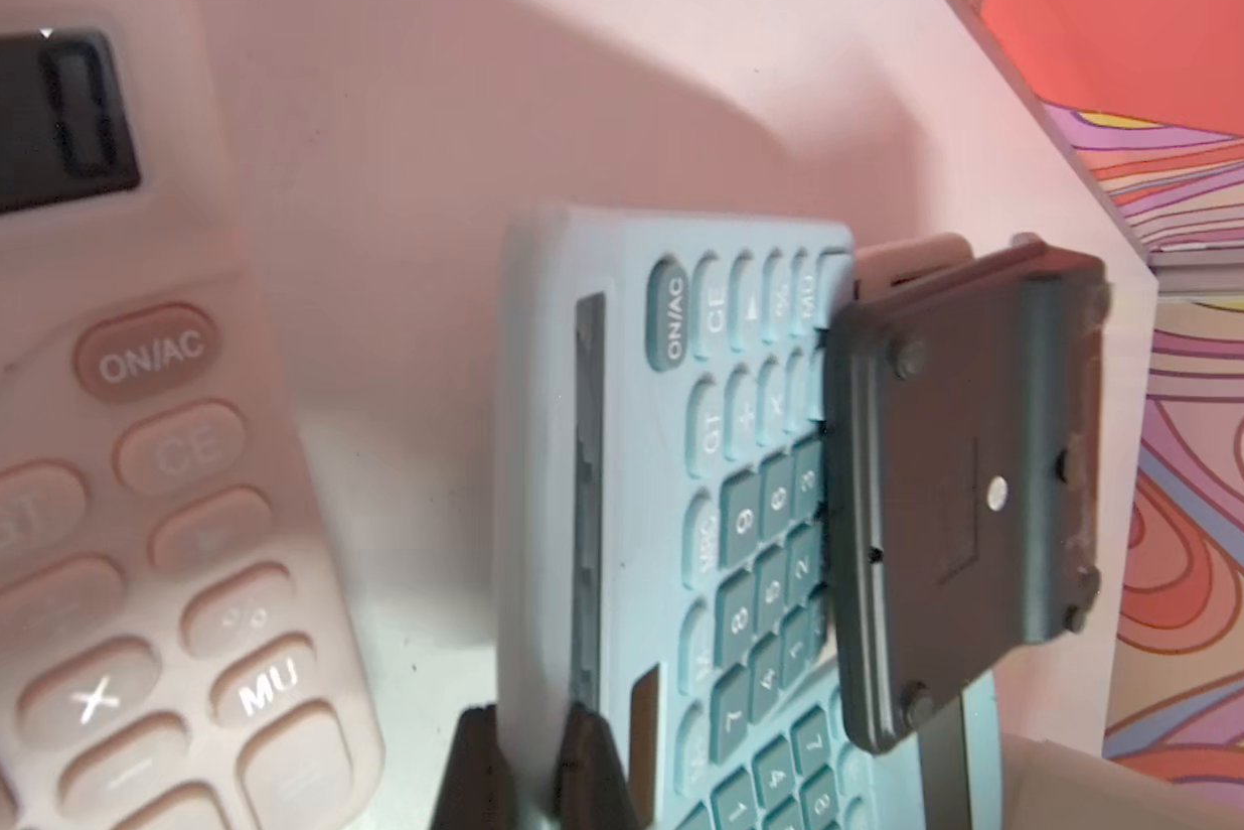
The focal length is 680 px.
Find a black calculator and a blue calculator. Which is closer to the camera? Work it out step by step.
Black calculator: at (962, 508), depth ≈ 18.9 cm
Blue calculator: at (609, 508), depth ≈ 10.3 cm
Compare the depths: 10.3 < 18.9
Closer to the camera: blue calculator
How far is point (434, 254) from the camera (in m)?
0.149
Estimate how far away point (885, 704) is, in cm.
18.2
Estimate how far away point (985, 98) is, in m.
0.322
